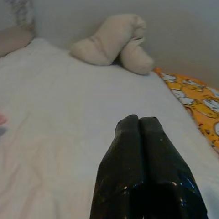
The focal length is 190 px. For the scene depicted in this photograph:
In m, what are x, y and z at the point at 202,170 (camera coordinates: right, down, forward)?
(0.239, 0.159, 0.463)

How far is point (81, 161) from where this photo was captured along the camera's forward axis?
1.302ft

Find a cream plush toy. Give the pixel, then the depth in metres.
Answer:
(113, 43), 1.014 metres

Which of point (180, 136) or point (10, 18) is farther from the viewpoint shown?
point (10, 18)

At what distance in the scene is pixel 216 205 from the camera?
375 mm

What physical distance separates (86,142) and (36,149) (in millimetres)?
112

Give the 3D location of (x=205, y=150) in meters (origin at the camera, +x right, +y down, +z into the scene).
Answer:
(0.292, 0.126, 0.548)

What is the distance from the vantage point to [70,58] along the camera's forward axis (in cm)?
98.0

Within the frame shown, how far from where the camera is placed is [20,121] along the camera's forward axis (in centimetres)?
46.1

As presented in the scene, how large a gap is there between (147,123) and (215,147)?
0.584 meters

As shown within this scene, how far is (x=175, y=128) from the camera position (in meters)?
0.626

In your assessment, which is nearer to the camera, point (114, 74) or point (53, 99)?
point (53, 99)

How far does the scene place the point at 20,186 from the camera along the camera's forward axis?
314mm

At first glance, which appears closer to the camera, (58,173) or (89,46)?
(58,173)

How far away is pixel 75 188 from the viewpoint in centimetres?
33.7

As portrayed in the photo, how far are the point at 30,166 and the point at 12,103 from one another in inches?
9.33

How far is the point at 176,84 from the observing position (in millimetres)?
1065

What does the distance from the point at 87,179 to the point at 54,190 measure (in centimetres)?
6.3
